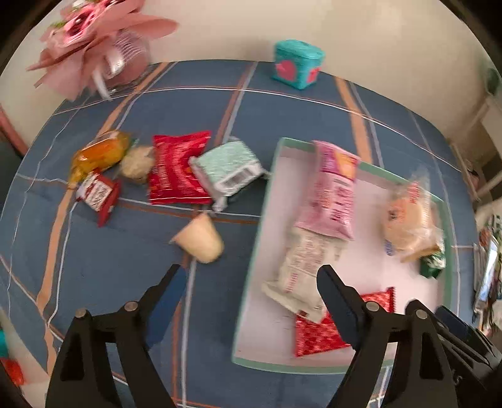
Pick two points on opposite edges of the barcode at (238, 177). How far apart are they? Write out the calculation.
True size ~ 3.1 cm
Edges: (223, 185), (251, 171)
Size in pixels = sqrt((251 - 223)**2 + (185 - 171)**2) = 31 px
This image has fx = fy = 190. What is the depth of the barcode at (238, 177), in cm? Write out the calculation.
Distance from the camera = focal length * true size / size in pixels = 190 * 3.1 / 31 = 19.0 cm
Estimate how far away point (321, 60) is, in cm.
25.2
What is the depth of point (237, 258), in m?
0.18
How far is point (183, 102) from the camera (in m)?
0.27
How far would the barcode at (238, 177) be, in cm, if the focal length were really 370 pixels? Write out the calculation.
Distance from the camera = focal length * true size / size in pixels = 370 * 3.1 / 31 = 37.0 cm
